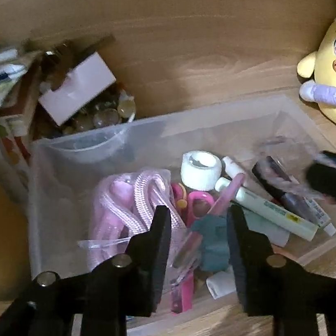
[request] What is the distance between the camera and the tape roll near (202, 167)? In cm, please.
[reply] 23.6 centimeters
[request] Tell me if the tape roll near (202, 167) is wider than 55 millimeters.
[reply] no
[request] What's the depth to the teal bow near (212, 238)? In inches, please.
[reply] 6.9 inches
